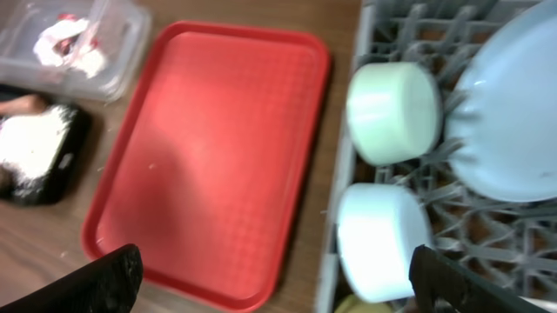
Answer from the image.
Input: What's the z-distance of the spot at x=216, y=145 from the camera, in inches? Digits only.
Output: 16.8
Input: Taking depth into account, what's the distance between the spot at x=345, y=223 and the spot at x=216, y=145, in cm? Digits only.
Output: 24.3
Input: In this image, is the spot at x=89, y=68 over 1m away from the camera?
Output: no
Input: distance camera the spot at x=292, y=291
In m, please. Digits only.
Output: 0.360
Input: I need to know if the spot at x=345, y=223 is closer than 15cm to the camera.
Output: no
